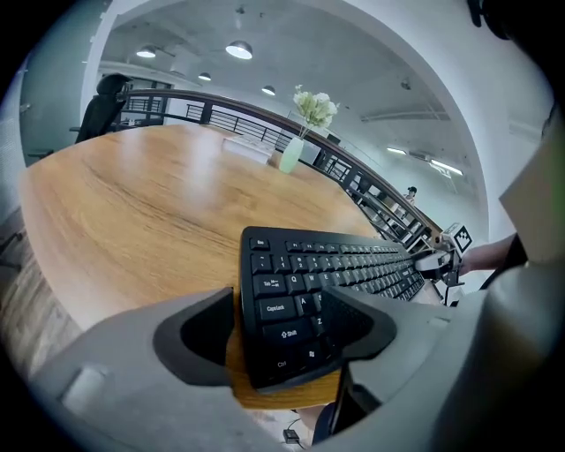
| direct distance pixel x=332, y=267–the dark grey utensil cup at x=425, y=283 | Not in this picture |
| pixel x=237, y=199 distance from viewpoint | 22.0 cm |
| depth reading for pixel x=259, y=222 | 20.3 cm |
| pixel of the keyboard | x=335, y=265 |
